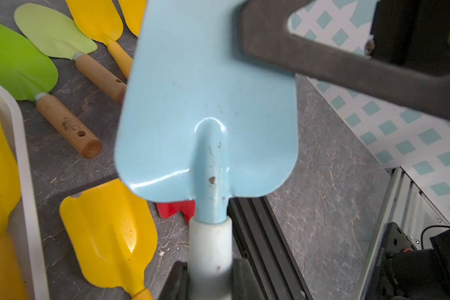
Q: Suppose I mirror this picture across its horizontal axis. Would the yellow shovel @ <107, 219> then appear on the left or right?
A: left
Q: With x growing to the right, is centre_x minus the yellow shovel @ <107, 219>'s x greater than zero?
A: yes
